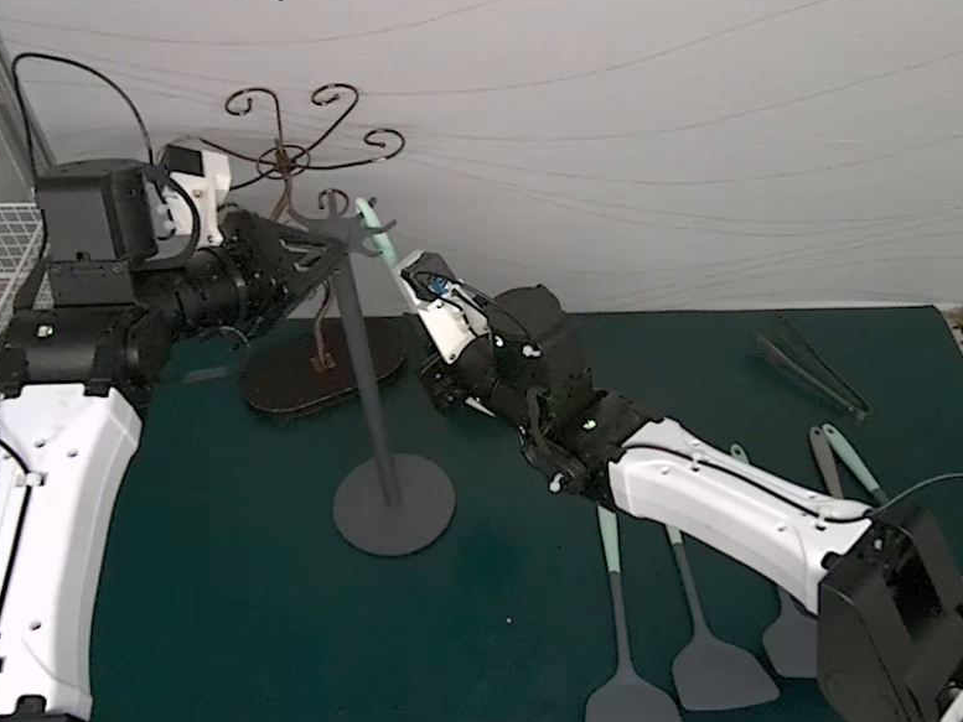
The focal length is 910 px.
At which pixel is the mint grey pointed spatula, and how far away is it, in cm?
(833, 437), 111.2 cm
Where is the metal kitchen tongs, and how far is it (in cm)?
(860, 406), 114.3 cm
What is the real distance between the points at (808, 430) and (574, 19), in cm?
55.2
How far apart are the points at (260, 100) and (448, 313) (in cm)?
44.5
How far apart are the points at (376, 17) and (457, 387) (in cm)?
42.3
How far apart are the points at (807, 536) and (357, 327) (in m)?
0.436
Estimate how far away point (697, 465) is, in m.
0.630
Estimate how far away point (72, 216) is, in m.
0.543
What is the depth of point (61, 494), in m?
0.471
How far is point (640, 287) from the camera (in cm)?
120.7
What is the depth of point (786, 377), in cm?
119.0
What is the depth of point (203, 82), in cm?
100.2
